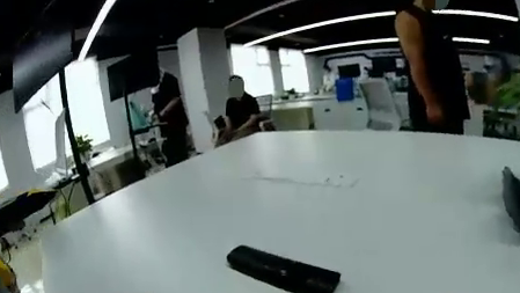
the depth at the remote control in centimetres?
Roughly 26.4 centimetres from the viewpoint.
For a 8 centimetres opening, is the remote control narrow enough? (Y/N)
Y.
